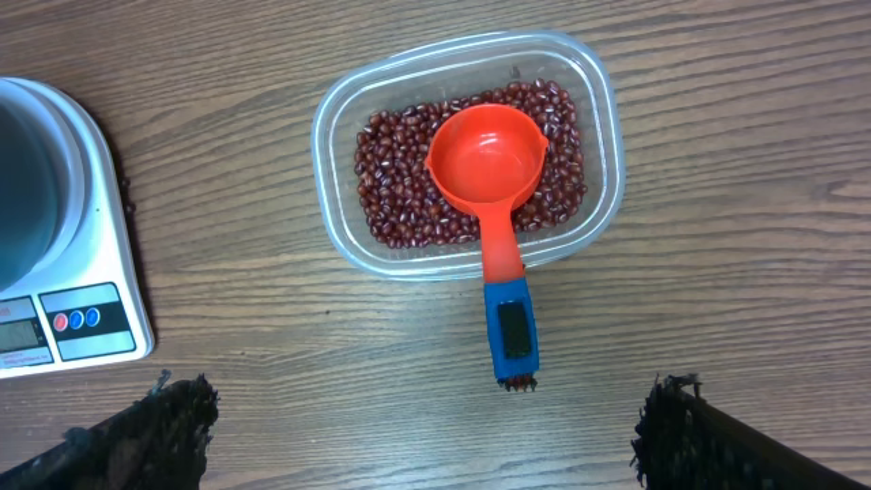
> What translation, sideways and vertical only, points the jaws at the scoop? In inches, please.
Right: 1.3 inches, then up: 0.5 inches
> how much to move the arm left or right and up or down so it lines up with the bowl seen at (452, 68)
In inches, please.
Right: 0.4 inches, then up: 2.3 inches
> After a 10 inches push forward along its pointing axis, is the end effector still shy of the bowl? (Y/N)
N
